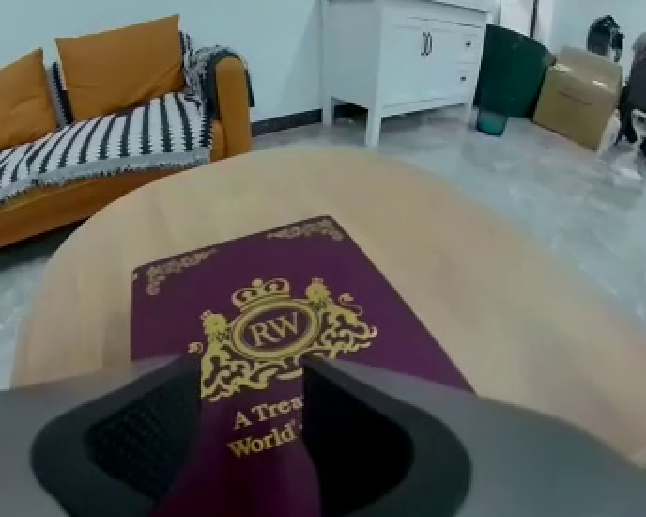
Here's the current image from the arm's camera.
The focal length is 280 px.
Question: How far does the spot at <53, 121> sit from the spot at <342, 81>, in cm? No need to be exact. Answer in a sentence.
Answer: The vector from the spot at <342, 81> to the spot at <53, 121> has a length of 147 cm.

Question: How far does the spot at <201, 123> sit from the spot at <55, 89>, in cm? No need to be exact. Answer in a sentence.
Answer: The vector from the spot at <55, 89> to the spot at <201, 123> has a length of 82 cm.

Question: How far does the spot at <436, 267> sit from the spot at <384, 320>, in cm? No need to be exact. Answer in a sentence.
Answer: The vector from the spot at <384, 320> to the spot at <436, 267> has a length of 13 cm.

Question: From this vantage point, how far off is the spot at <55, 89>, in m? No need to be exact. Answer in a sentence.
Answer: Relative to the camera, the spot at <55, 89> sits at a depth of 0.73 m.

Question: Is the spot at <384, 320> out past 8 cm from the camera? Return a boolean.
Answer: True

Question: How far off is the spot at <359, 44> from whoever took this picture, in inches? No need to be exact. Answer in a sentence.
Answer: The distance from the camera to the spot at <359, 44> is 47 in.

